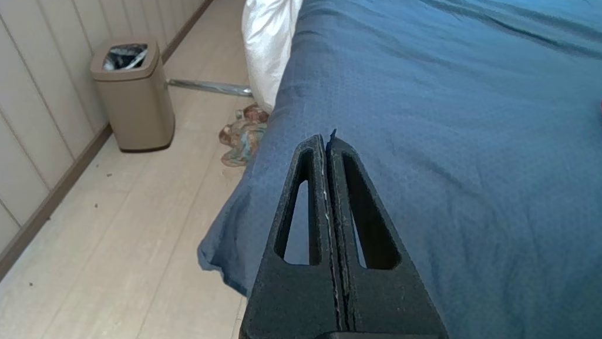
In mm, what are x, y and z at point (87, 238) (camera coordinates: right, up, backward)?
(-504, -162, -883)

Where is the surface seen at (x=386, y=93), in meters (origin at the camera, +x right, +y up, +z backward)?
(0.098, 0.087, -0.440)

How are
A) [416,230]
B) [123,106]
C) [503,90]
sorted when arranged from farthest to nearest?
[123,106] > [503,90] > [416,230]

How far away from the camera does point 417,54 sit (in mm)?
502

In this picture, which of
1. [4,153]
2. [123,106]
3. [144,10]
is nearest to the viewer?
[4,153]

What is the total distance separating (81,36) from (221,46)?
23.99 inches

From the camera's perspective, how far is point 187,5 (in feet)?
5.033

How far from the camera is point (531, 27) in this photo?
0.575m

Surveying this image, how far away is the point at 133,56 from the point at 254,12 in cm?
39.6

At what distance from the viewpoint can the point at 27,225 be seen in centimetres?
86.7

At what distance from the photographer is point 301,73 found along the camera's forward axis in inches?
19.35

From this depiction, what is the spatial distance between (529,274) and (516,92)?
0.216 metres

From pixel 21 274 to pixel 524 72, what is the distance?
1.029 m

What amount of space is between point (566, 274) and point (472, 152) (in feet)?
0.447

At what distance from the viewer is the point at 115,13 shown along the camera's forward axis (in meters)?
1.090

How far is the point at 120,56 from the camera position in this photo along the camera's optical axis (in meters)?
1.034

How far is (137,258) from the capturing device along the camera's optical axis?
2.801 ft

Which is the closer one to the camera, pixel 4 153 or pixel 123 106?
pixel 4 153

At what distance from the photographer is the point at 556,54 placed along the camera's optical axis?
1.710ft

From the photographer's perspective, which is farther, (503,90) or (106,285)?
(106,285)

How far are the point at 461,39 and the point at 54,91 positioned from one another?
899mm

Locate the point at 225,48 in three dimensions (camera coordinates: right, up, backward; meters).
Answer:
(-0.299, 0.478, -1.497)

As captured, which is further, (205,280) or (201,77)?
(201,77)
